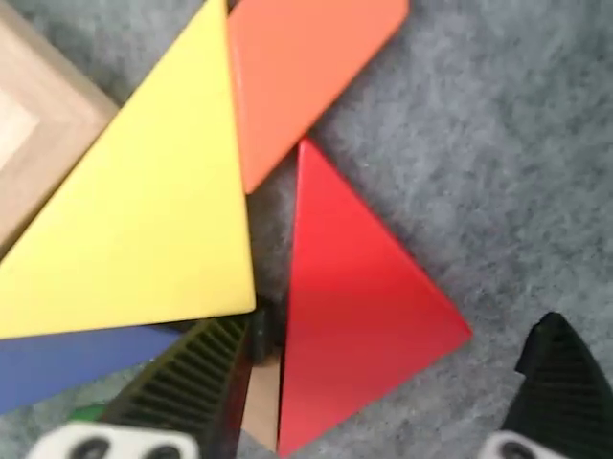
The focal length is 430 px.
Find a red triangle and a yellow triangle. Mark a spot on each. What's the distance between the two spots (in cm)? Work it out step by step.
Red triangle: pixel (354, 288), depth: about 10.9 cm
Yellow triangle: pixel (154, 220), depth: about 9.8 cm
Difference across the image: about 5.0 cm
Depth difference = 10.9 - 9.8 = 1.1 cm
Distance = sqrt(difference across the image^2 + depth difference^2) = sqrt(5.0^2 + 1.1^2) = 5.1 cm
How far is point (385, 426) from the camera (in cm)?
13.1
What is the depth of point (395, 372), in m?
0.122
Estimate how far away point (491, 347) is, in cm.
12.2
